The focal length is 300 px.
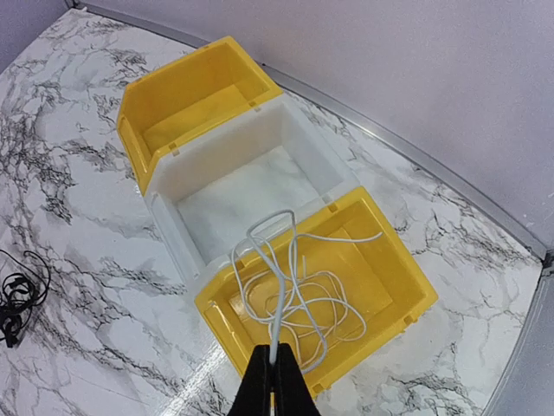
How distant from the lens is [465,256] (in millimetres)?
299

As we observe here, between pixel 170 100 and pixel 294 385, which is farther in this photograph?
pixel 170 100

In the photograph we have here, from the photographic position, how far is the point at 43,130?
1.282ft

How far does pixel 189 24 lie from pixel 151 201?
339mm

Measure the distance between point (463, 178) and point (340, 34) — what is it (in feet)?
0.80

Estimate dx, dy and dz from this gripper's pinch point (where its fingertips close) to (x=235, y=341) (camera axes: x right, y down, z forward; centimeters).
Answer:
(-3.1, 6.4, 14.6)

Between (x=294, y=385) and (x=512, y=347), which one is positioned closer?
(x=294, y=385)

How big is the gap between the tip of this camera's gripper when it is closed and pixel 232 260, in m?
0.14

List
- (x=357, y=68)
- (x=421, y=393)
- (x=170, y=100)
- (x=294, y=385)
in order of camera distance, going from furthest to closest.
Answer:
(x=170, y=100), (x=357, y=68), (x=421, y=393), (x=294, y=385)

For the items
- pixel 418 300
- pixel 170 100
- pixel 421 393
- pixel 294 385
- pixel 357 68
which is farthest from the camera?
pixel 170 100

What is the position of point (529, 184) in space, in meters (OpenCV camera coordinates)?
(0.312, -0.026, 0.264)

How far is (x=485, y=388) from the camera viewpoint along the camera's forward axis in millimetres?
241

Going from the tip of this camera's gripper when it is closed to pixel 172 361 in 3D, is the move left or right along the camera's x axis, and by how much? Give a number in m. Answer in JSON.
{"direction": "left", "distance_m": 0.102}

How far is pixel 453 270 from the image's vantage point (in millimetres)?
294

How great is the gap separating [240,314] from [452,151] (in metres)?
0.32

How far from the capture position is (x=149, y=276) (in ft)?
1.00

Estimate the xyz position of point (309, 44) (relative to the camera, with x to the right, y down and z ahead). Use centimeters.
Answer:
(5.0, -20.1, 33.5)

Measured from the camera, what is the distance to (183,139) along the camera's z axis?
270mm

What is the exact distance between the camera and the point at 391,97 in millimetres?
325

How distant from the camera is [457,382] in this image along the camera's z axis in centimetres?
24.8

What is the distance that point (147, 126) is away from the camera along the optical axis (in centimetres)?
36.3

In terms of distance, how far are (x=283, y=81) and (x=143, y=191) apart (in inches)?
9.79

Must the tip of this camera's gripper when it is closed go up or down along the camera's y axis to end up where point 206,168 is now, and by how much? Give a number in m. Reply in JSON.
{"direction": "up", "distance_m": 0.091}

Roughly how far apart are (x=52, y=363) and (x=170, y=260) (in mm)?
215

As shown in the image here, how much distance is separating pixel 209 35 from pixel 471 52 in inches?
15.33

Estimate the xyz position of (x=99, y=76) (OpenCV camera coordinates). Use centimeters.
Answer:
(-29.1, -22.1, 42.2)

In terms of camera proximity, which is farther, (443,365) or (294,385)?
(443,365)
